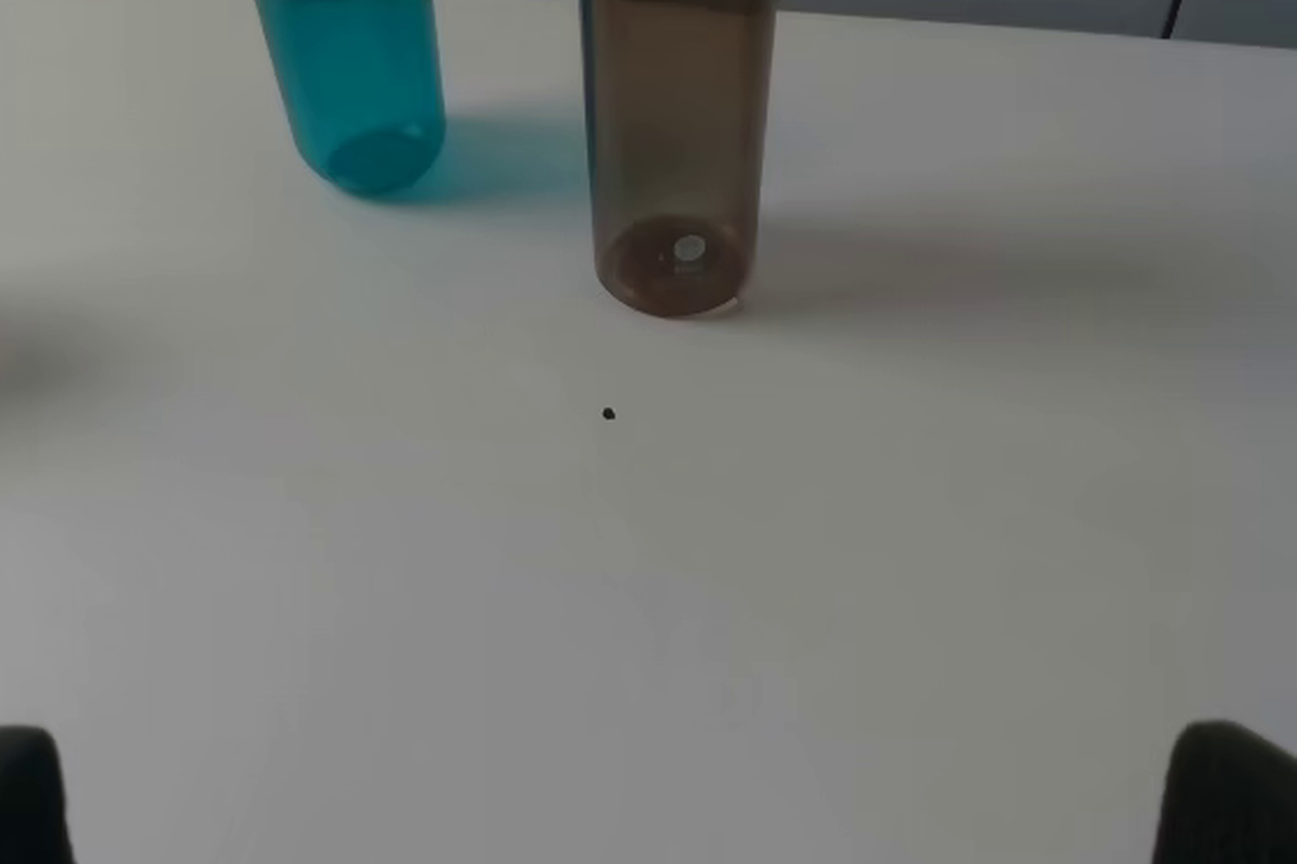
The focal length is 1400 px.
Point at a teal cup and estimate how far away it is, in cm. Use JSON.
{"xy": [351, 47], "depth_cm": 53.7}
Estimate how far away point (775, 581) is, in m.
0.45
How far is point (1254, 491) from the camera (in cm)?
47.3
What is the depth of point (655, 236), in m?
0.49
